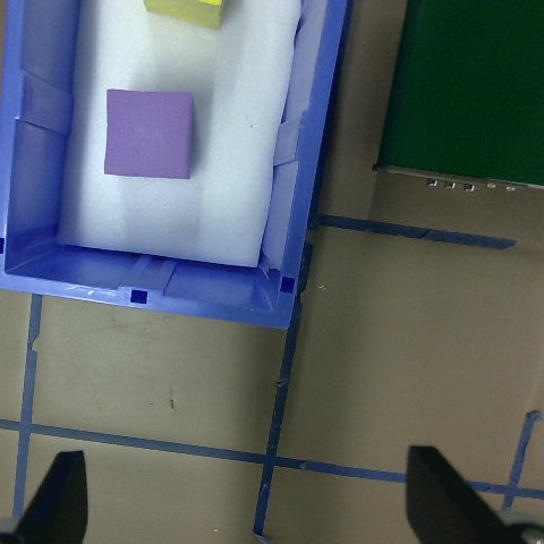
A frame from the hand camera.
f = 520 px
Prompt: What's the depth of the purple block at pixel column 150, row 133 in this frame?
Options: 75.8 cm | 36.8 cm | 156.1 cm
Response: 36.8 cm

Prompt: What's the minimum gripper opening that fits around the purple block at pixel column 150, row 133?
Options: 8.7 cm | 6.0 cm | 12.5 cm | 4.2 cm
Response: 6.0 cm

